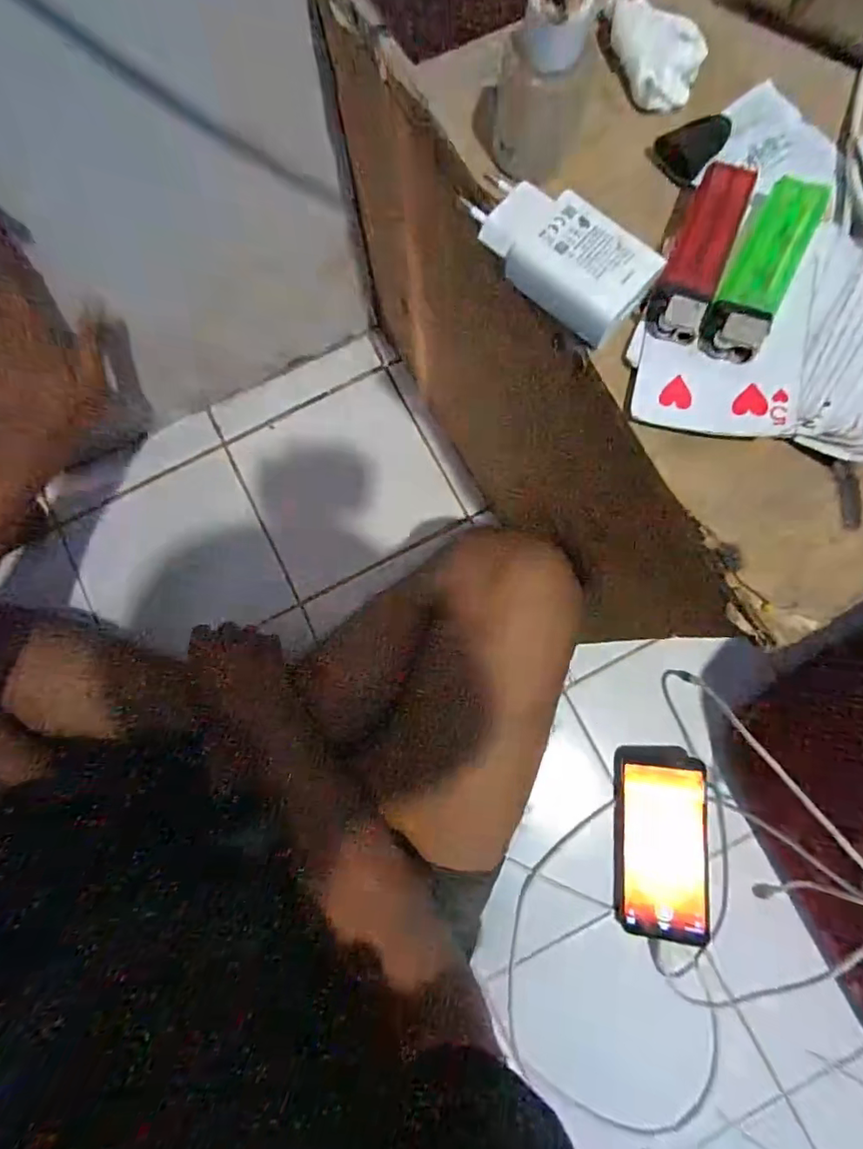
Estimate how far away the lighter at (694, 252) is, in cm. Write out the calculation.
Endpoints: (732, 165), (664, 339)
Physical size ≈ 7.8 cm
Size in the image = √((732 − 664)² + (339 − 165)²) = 187 px
Focal length ≈ 530 px
Depth = focal length × physical size / size in the image = 530 × 7.8 / 187 = 22.1 cm
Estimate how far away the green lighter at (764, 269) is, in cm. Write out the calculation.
Endpoints: (805, 180), (720, 357)
Physical size ≈ 8.1 cm
Size in the image = √((805 − 720)² + (357 − 180)²) = 196 px
Depth = focal length × physical size / size in the image = 530 × 8.1 / 196 = 21.9 cm
